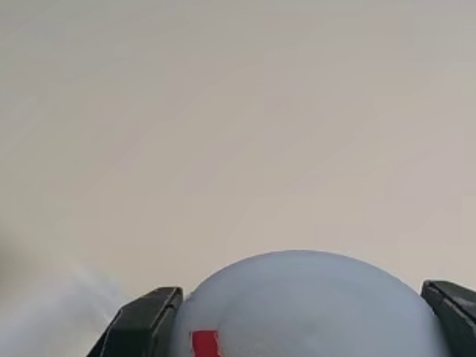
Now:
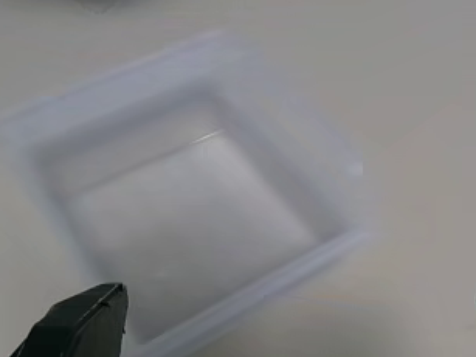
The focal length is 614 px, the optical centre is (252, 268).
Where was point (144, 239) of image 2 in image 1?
out of view
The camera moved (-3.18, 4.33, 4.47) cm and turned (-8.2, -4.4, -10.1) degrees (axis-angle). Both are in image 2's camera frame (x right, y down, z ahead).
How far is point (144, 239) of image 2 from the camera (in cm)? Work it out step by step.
Match in image 1: out of view, so can't triangulate
Estimated depth ≈ 24.2 cm
